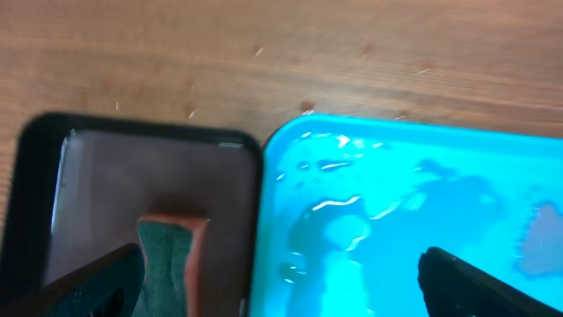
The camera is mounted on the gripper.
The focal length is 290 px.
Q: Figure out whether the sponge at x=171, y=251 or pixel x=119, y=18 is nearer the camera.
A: The sponge at x=171, y=251
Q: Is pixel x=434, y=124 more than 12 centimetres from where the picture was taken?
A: Yes
